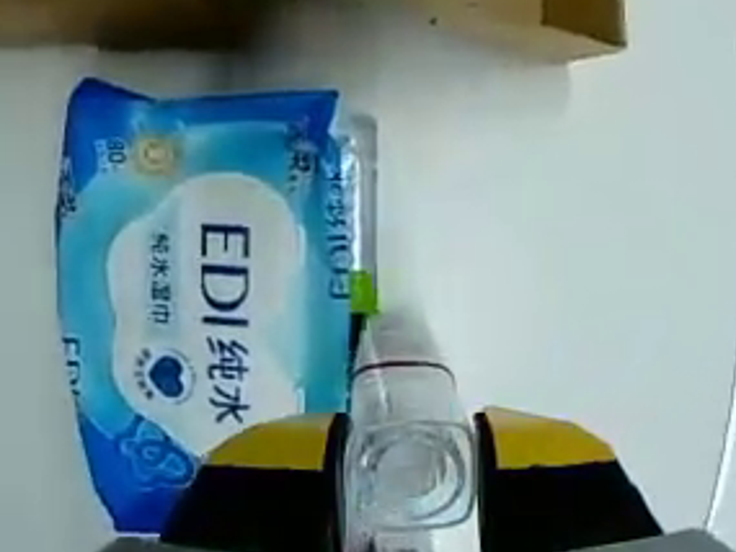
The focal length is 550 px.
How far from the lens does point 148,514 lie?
0.653 feet

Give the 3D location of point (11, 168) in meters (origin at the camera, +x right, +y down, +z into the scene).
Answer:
(-0.171, -0.042, 0.215)

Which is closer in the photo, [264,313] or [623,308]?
[264,313]

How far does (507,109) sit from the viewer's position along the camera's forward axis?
225 mm

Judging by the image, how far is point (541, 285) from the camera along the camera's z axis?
233 mm

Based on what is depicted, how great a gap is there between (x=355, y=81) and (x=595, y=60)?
0.375 feet

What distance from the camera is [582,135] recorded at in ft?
0.75

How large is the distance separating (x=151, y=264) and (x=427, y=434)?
0.407 feet

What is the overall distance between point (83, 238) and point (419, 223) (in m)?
0.14

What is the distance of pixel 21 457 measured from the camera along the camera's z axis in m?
0.23

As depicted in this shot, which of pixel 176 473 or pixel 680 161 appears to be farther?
pixel 680 161

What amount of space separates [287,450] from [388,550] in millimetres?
155

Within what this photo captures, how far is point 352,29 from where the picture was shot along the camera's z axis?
8.58 inches

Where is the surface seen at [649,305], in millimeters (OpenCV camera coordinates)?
(134, 19, 237)

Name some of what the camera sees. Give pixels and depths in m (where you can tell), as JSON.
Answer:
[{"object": "blue wet-wipe pack", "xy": [194, 292], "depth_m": 0.188}, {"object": "clear plastic bottle", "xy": [409, 478]}]

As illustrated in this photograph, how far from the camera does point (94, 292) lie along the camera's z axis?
0.19 metres

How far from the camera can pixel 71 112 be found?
169 mm

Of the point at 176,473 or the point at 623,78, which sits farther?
the point at 623,78
